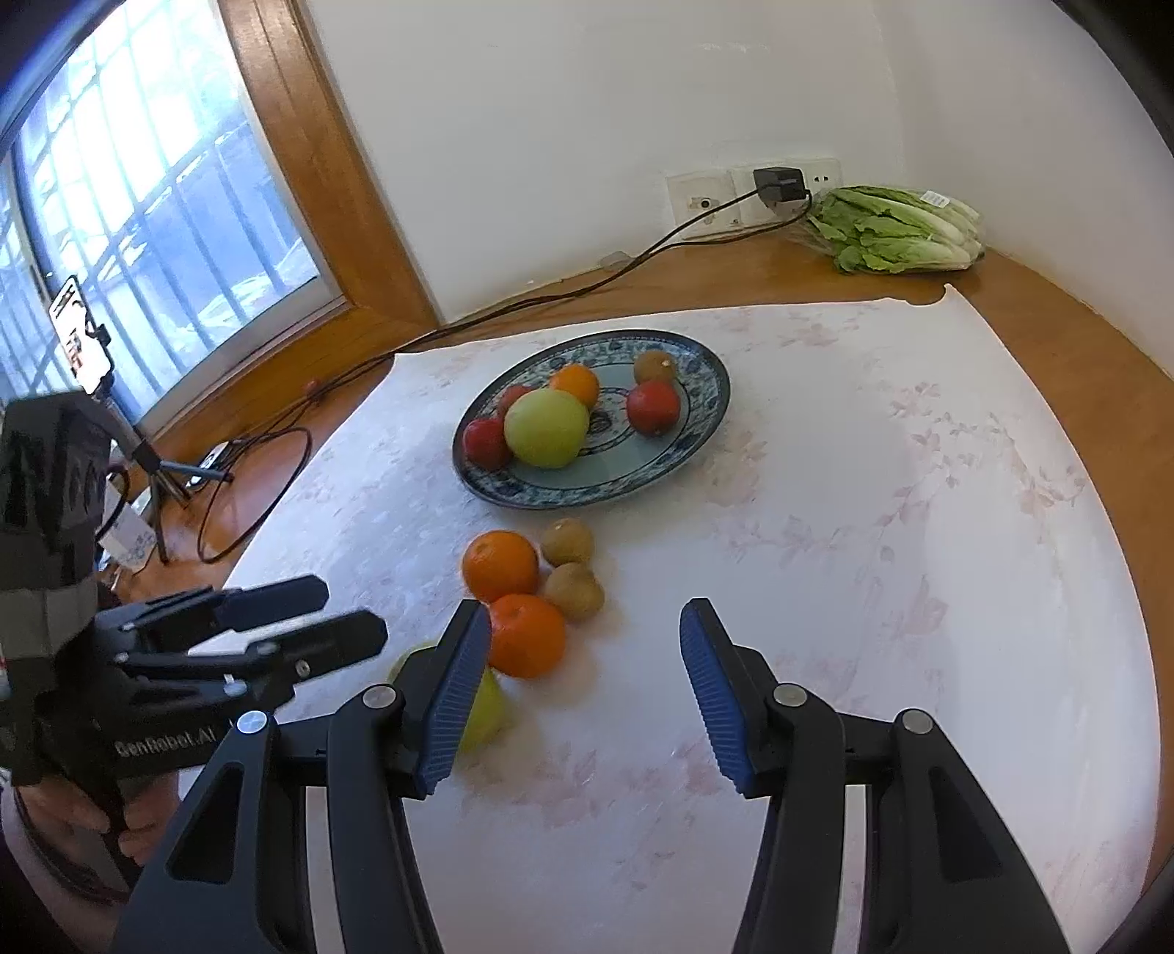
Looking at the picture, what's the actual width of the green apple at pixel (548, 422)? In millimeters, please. around 45 mm
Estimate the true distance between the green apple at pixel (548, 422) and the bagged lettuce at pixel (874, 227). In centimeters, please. around 40.4 cm
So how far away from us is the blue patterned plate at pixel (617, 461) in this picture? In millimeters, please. around 250 mm
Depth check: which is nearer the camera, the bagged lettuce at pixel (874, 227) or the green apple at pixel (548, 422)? the green apple
